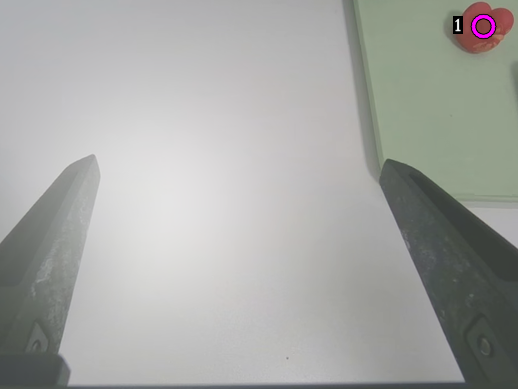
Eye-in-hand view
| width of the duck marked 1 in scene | 1.8 inches |
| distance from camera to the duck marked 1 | 14.3 inches |
